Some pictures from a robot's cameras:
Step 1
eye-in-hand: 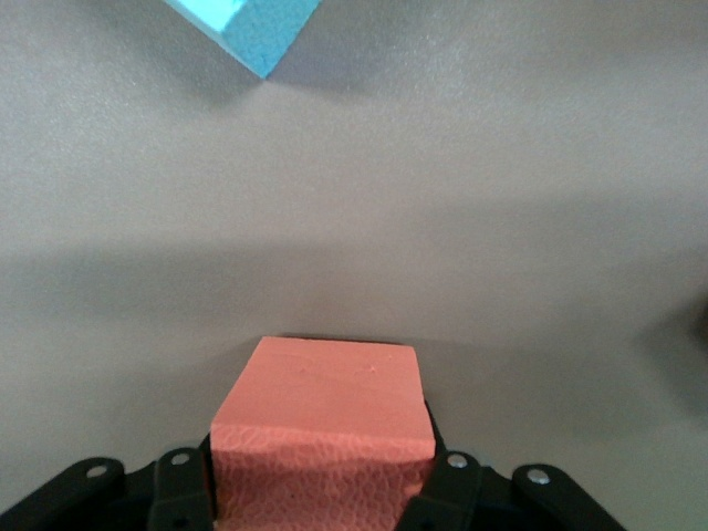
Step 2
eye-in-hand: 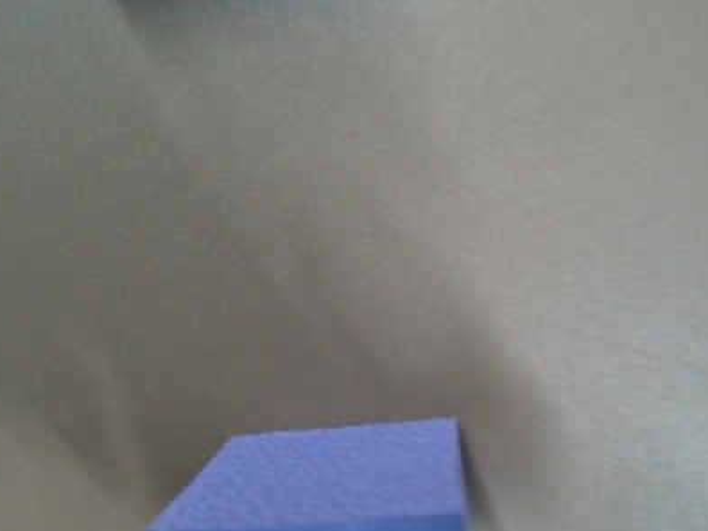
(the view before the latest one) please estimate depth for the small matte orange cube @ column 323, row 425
I'd say 11.8 cm.
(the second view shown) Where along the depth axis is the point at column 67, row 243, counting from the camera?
Approximately 18.0 cm.
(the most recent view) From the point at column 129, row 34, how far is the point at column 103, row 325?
The distance is about 7.2 cm.
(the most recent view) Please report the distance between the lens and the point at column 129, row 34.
17.5 cm or so.
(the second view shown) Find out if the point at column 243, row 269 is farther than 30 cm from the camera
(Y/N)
N
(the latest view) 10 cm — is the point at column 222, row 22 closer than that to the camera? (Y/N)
N
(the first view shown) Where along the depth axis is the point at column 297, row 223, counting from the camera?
16.8 cm from the camera.
